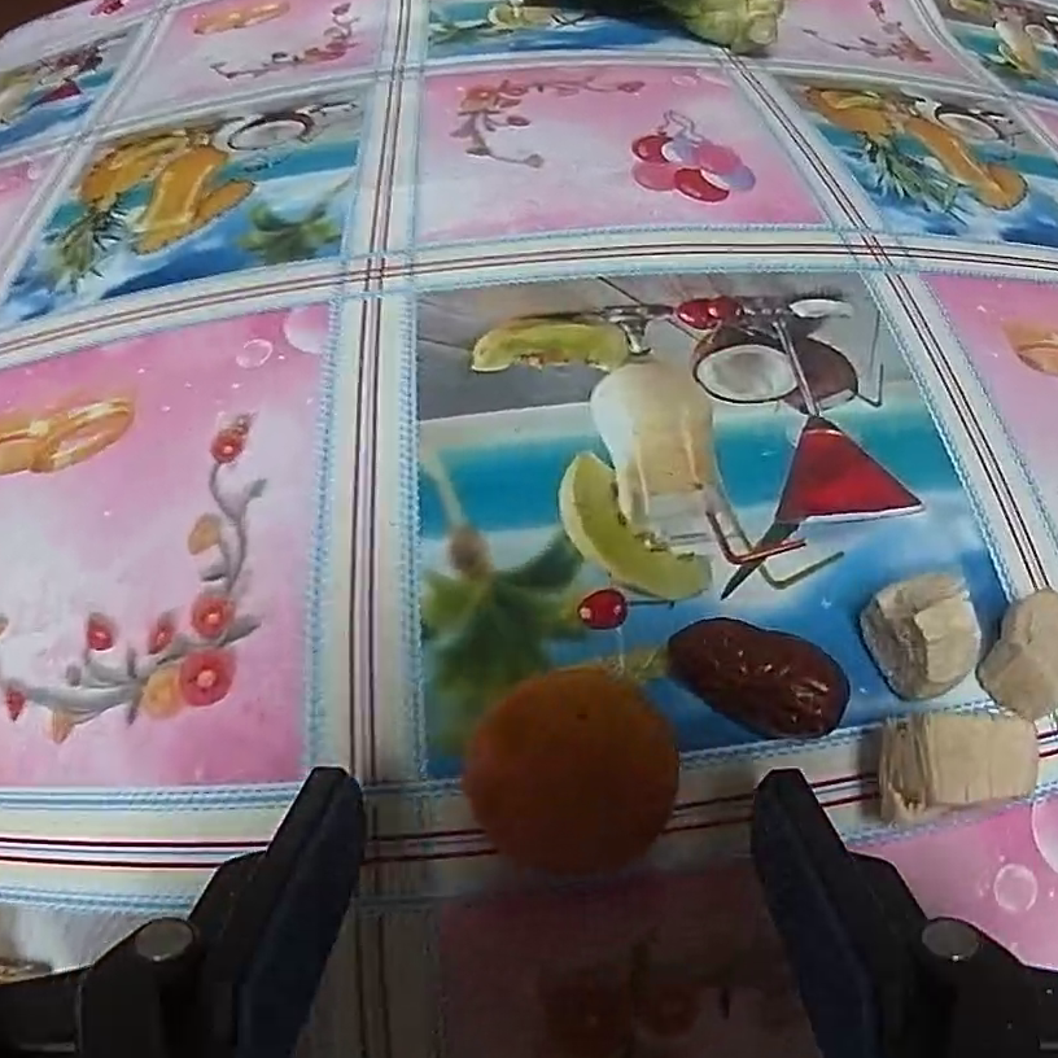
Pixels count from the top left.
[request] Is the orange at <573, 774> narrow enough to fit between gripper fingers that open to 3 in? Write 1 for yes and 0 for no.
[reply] 1
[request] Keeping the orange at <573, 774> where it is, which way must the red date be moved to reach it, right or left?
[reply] left
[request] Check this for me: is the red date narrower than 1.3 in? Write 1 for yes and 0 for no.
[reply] 1
